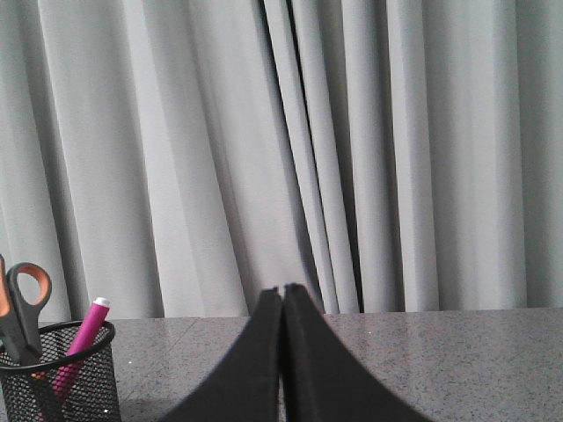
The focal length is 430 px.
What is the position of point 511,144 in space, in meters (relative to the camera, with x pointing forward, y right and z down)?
(0.565, 0.295, -0.075)

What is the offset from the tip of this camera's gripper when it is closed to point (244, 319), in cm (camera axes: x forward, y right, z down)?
(51.4, -5.9, 14.0)

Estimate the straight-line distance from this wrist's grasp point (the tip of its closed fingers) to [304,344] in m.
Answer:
0.04

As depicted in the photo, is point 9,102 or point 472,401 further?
point 9,102

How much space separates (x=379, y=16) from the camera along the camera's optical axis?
593 millimetres

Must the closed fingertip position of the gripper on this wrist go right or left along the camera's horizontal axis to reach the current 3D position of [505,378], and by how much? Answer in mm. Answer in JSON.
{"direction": "right", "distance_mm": 211}

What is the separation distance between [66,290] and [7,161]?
220mm

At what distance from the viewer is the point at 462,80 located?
584 millimetres

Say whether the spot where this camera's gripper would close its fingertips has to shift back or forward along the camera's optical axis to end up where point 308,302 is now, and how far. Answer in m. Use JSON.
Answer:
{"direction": "back", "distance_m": 0.018}

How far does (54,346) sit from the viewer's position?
0.38 meters

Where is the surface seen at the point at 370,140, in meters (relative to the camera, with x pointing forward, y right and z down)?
(0.600, 0.120, -0.086)

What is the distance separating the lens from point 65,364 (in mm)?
305

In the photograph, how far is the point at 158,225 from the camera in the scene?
0.65 metres

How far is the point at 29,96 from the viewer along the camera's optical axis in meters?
0.67

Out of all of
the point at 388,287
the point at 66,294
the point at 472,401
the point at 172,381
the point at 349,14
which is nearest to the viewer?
the point at 472,401

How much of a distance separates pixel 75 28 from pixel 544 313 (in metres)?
0.75

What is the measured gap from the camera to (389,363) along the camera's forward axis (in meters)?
0.47

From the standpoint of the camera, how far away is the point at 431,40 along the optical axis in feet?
1.94

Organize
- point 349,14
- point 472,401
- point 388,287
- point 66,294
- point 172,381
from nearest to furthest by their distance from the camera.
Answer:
1. point 472,401
2. point 172,381
3. point 349,14
4. point 388,287
5. point 66,294

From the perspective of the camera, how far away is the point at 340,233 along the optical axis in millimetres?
615

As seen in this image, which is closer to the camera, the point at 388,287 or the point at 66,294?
the point at 388,287

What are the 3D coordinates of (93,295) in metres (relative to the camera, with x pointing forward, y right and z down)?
(0.675, -0.297, 0.146)

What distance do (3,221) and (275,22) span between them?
20.08 inches

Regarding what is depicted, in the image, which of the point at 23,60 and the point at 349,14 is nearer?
the point at 349,14

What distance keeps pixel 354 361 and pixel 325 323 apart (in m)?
0.01

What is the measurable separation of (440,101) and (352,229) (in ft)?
0.71

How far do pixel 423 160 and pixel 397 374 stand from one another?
0.29 metres
